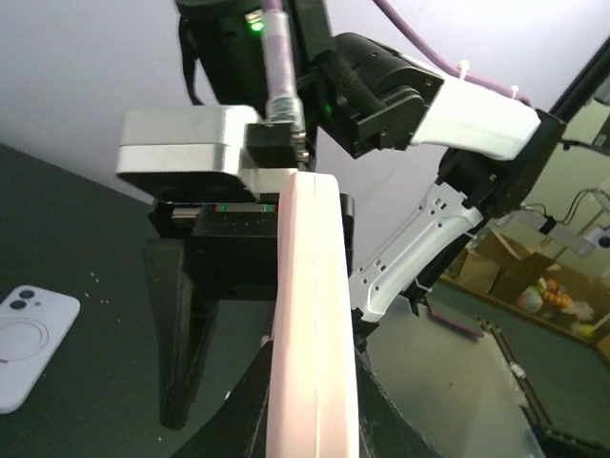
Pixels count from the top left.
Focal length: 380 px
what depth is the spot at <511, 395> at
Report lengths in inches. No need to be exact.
About 30 inches.
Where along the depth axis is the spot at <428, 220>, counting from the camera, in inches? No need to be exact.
About 18 inches.
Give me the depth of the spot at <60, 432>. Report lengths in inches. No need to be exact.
About 14 inches.
